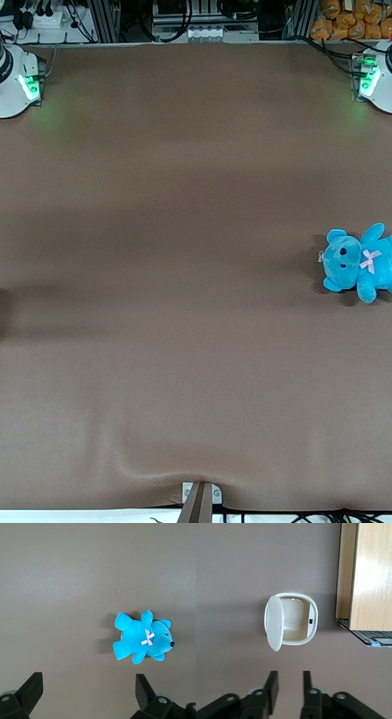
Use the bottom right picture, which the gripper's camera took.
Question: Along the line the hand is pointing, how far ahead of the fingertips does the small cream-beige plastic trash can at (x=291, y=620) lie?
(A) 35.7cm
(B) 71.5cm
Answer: A

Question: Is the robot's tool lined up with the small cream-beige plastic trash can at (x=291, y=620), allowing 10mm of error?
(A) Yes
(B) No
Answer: B

